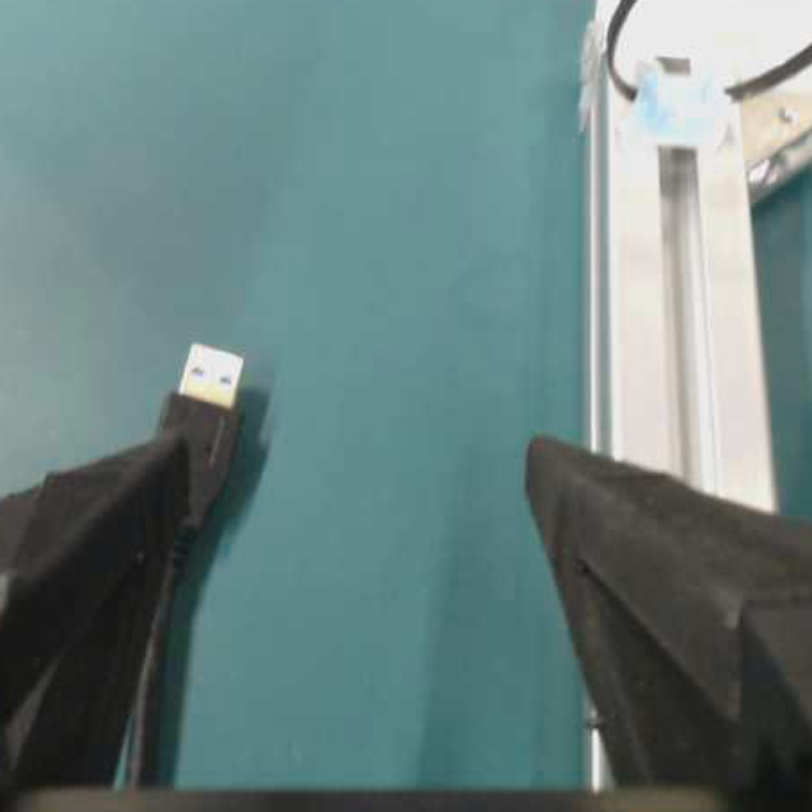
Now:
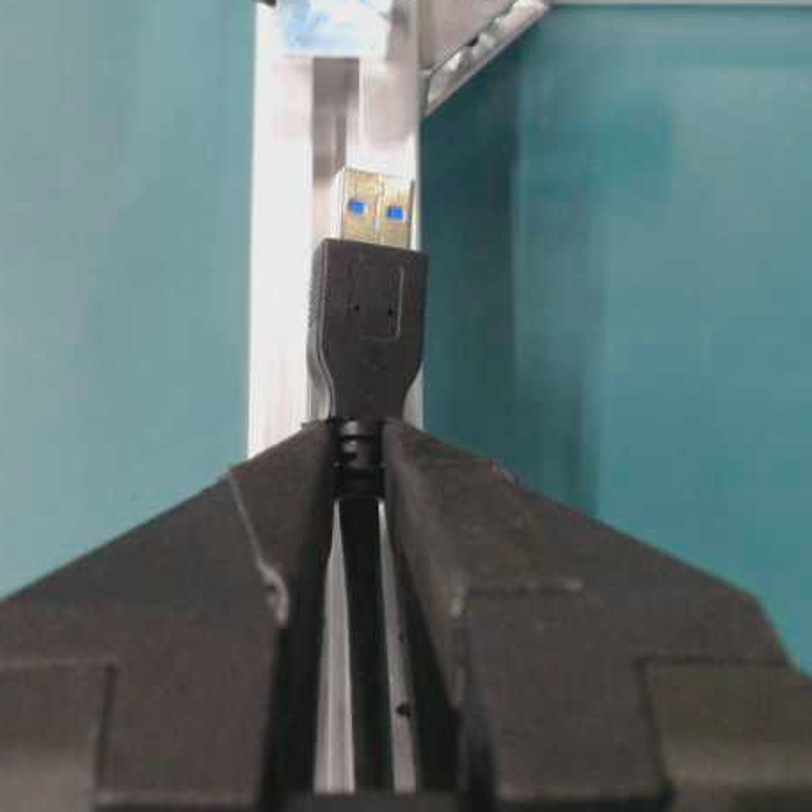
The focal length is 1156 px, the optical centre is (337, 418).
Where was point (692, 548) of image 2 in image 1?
out of view
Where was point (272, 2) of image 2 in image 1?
[632, 100]
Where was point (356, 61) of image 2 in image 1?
[693, 152]
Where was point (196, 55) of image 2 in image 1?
[525, 171]
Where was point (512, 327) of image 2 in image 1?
out of view
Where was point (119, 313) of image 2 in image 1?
[462, 356]
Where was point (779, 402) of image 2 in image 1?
out of view
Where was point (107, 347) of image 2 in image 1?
[451, 382]
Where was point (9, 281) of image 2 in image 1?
[366, 325]
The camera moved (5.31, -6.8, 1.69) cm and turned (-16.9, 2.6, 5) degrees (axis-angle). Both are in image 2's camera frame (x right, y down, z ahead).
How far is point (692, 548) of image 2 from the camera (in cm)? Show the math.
Same point in image 1: out of view, so can't triangulate
Depth ≈ 21.2 cm
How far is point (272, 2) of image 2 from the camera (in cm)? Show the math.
Same point in image 1: (632, 100)
Lens distortion: small
With the camera's turn undone = (632, 100) rotated by (16.9, -2.6, -5) degrees = (566, -333)
Parallax in y = -333 - 2 = -335 px
Pixels from centre = -333 - 418 = -751 px
Depth = (focal length * move down - pixels from centre * move ahead) / parallax = (1156 * (-6.8) - (-751) * 1.69) / (-335) = (-7860.8 - (-1269.19)) / (-335) = -6591.61 / (-335) = 19.7 cm
